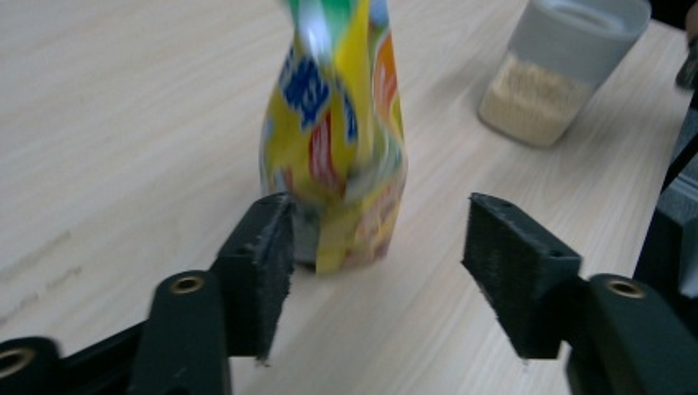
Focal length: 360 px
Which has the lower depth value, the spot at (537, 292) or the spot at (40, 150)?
The spot at (537, 292)
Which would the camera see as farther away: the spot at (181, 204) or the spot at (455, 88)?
The spot at (455, 88)
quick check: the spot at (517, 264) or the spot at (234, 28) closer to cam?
The spot at (517, 264)
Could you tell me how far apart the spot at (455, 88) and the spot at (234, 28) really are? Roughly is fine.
23 centimeters
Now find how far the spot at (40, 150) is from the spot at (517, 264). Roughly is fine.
31 centimeters
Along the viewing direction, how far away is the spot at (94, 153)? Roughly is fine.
25 centimeters
